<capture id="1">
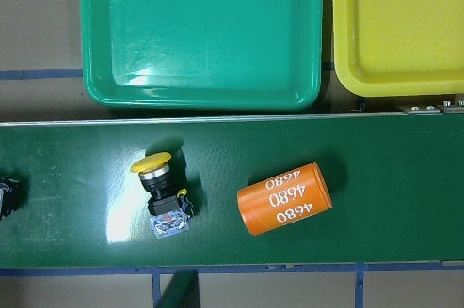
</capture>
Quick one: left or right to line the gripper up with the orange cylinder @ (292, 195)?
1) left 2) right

1) left

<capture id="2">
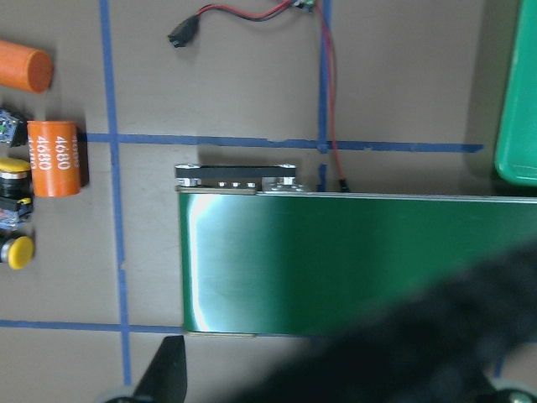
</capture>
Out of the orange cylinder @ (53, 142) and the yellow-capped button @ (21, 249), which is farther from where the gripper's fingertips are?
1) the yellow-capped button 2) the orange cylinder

1) the yellow-capped button

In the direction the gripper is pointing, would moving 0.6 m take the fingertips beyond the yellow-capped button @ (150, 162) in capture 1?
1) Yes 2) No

1) Yes

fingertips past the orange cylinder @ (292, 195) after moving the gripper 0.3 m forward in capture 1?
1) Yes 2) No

1) Yes

